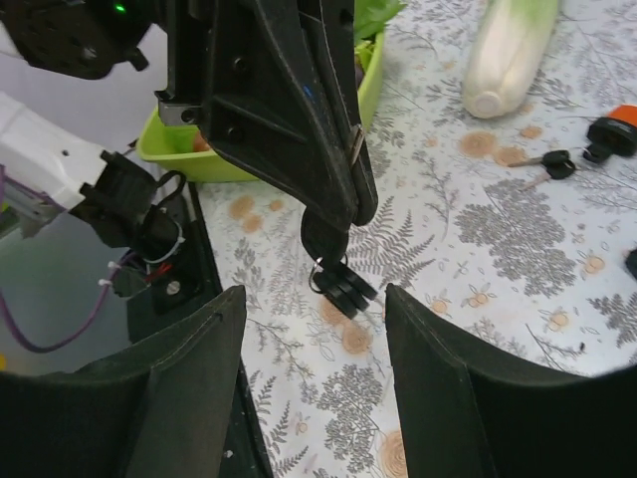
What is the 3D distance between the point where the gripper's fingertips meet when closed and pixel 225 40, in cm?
10.4

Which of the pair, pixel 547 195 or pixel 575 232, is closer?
pixel 575 232

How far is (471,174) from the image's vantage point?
41.7 centimetres

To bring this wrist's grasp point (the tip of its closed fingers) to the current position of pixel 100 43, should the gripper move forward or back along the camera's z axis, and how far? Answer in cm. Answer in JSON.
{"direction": "forward", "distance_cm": 7.3}

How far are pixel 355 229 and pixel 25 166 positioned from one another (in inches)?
13.17

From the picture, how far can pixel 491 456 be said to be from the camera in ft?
0.203

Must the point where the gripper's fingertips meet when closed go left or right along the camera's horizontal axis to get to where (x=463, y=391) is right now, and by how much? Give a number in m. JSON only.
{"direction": "right", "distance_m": 0.026}

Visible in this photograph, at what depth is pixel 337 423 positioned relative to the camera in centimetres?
33.2

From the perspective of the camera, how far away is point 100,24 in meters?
0.213

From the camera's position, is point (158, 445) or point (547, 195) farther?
point (547, 195)

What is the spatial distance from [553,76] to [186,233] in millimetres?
494

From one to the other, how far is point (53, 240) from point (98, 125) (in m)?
0.217

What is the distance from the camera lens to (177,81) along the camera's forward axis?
16.6cm

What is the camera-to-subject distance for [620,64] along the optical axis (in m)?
0.420

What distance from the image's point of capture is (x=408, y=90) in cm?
52.8

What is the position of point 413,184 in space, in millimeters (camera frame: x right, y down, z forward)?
(106, -66, 438)

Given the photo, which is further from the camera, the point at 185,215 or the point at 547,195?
the point at 185,215

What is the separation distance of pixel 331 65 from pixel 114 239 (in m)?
0.395

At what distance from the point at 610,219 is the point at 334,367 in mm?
276

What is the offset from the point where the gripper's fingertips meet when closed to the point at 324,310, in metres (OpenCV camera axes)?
(0.008, 0.048, 0.247)

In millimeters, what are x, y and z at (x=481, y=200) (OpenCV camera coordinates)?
(165, -43, 395)

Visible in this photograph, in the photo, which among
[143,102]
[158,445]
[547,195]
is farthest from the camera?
[143,102]

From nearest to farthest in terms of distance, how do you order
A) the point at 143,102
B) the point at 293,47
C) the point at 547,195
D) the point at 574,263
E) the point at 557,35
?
the point at 293,47, the point at 574,263, the point at 547,195, the point at 557,35, the point at 143,102

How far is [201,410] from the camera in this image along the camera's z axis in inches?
3.63

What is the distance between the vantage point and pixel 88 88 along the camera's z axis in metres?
0.641

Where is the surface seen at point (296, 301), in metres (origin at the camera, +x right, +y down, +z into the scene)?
(-0.024, 0.061, 0.415)

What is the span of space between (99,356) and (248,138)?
0.437 metres
